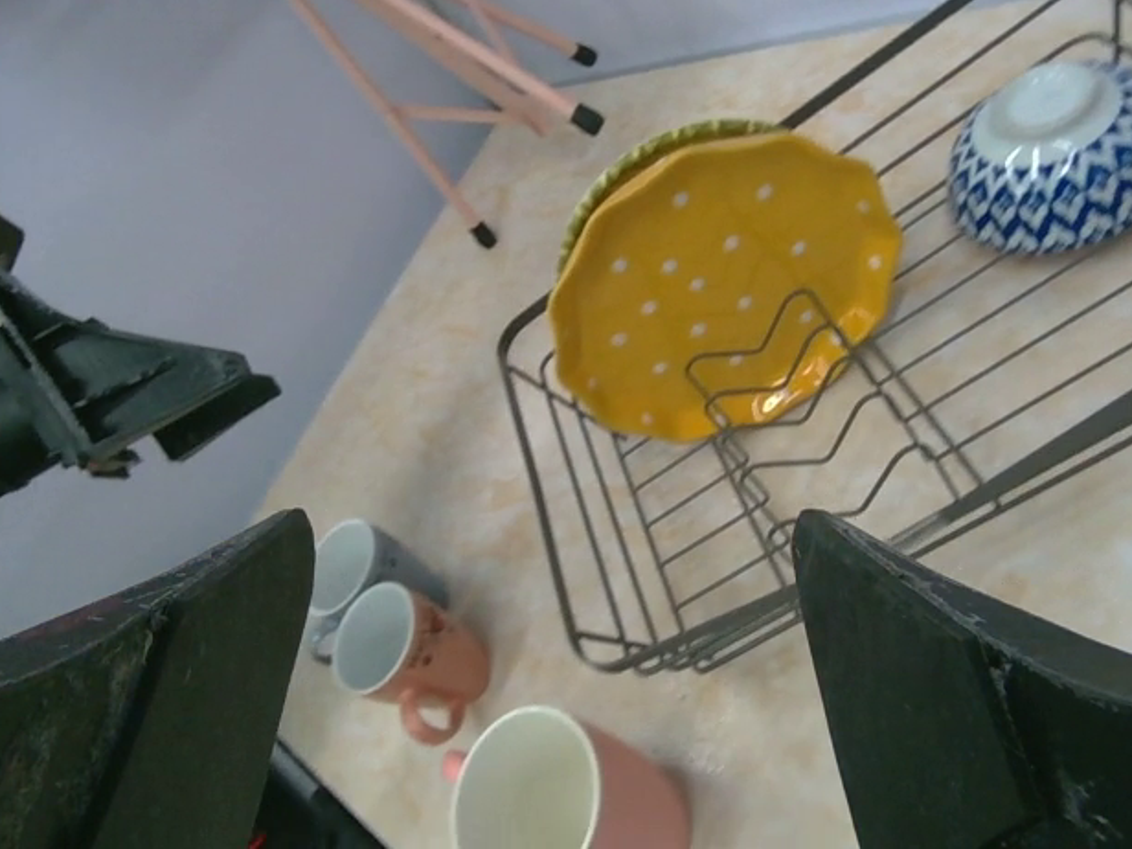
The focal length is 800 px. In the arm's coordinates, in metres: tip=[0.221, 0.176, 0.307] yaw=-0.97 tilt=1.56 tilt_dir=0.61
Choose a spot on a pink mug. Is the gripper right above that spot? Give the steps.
Pink mug: at (561, 789)
Going straight down, the gripper lands at: (942, 825)
Error right in the image ≈ -0.165 m
Error up in the image ≈ 0.027 m
Image right, in the arm's axes = (cos(yaw), sin(yaw)) = (cos(-0.97), sin(-0.97)) = (0.565, -0.825)
Image up, in the arm's axes = (-sin(yaw), cos(yaw)) = (0.825, 0.565)
Move = error right · image right + error up · image up = -0.165 · (0.565, -0.825) + 0.027 · (0.825, 0.565) = (-0.071, 0.151) m
New position = tip + move = (0.221, 0.176) + (-0.071, 0.151) = (0.150, 0.327) m
Length of the move = √((-0.071)² + 0.151²) = 0.167 m
Lined up (within 0.02 m)? 0.167 ≥ 0.02, so no
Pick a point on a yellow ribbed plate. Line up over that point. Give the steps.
Yellow ribbed plate: at (750, 219)
Going straight down, the gripper lands at: (942, 825)
Error right in the image ≈ 0.011 m, after correcting for the viewing angle (in raw pixels, the point is left of the landing spot)
Error up in the image ≈ 0.255 m
Image right, in the arm's axes = (cos(yaw), sin(yaw)) = (cos(-0.97), sin(-0.97)) = (0.565, -0.825)
Image up, in the arm's axes = (-sin(yaw), cos(yaw)) = (0.825, 0.565)
Move = error right · image right + error up · image up = 0.011 · (0.565, -0.825) + 0.255 · (0.825, 0.565) = (0.217, 0.135) m
New position = tip + move = (0.221, 0.176) + (0.217, 0.135) = (0.438, 0.311) m
Length of the move = √(0.217² + 0.135²) = 0.256 m
Lined up before moving (within 0.02 m)? 0.256 ≥ 0.02, so no
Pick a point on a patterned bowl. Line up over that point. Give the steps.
Patterned bowl: at (1070, 146)
Going straight down, the gripper lands at: (942, 825)
Error right in the image ≈ 0.161 m
Error up in the image ≈ 0.276 m
Image right, in the arm's axes = (cos(yaw), sin(yaw)) = (cos(-0.97), sin(-0.97)) = (0.565, -0.825)
Image up, in the arm's axes = (-sin(yaw), cos(yaw)) = (0.825, 0.565)
Move = error right · image right + error up · image up = 0.161 · (0.565, -0.825) + 0.276 · (0.825, 0.565) = (0.319, 0.023) m
New position = tip + move = (0.221, 0.176) + (0.319, 0.023) = (0.540, 0.199) m
Length of the move = √(0.319² + 0.023²) = 0.320 m
Lined up before moving (within 0.02 m)? 0.320 ≥ 0.02, so no
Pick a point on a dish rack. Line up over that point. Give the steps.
Dish rack: at (967, 412)
Going straight down, the gripper lands at: (942, 825)
Error right in the image ≈ 0.071 m
Error up in the image ≈ 0.195 m
Image right, in the arm's axes = (cos(yaw), sin(yaw)) = (cos(-0.97), sin(-0.97)) = (0.565, -0.825)
Image up, in the arm's axes = (-sin(yaw), cos(yaw)) = (0.825, 0.565)
Move = error right · image right + error up · image up = 0.071 · (0.565, -0.825) + 0.195 · (0.825, 0.565) = (0.201, 0.052) m
New position = tip + move = (0.221, 0.176) + (0.201, 0.052) = (0.422, 0.228) m
Length of the move = √(0.201² + 0.052²) = 0.208 m
Lined up before moving (within 0.02 m)? 0.208 ≥ 0.02, so no
